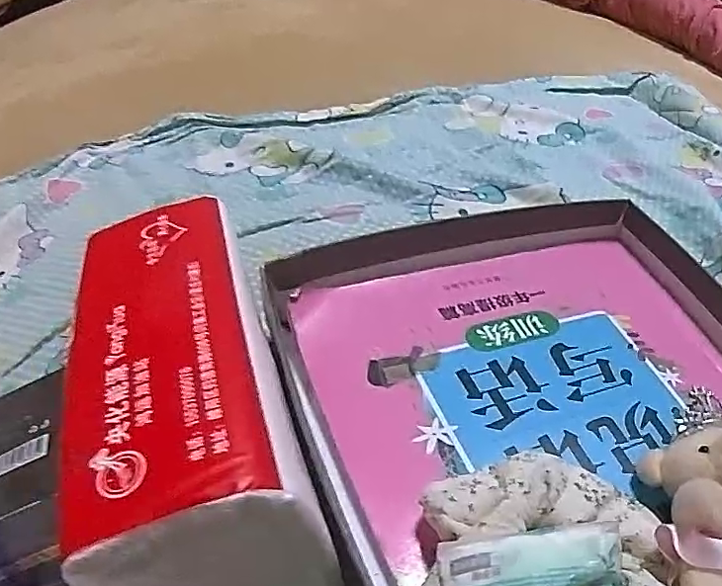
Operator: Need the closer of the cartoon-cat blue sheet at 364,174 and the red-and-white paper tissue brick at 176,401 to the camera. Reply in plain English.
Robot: Comparing how far the cartoon-cat blue sheet at 364,174 and the red-and-white paper tissue brick at 176,401 are from the camera, the nearer is the red-and-white paper tissue brick.
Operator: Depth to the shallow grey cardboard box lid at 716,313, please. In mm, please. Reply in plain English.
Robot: The shallow grey cardboard box lid at 716,313 appears at a camera distance of 290 mm.
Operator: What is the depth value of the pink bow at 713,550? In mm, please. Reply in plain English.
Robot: The pink bow at 713,550 lies at roughly 161 mm from the camera.
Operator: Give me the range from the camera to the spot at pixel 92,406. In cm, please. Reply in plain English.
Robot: From the lens, the spot at pixel 92,406 is about 18.1 cm away.
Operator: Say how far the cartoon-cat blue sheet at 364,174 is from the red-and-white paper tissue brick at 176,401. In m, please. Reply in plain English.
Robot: Measured point to point, the cartoon-cat blue sheet at 364,174 and the red-and-white paper tissue brick at 176,401 are 0.294 m apart.
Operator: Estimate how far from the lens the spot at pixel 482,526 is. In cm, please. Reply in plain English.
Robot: The range from the camera to the spot at pixel 482,526 is 18.5 cm.
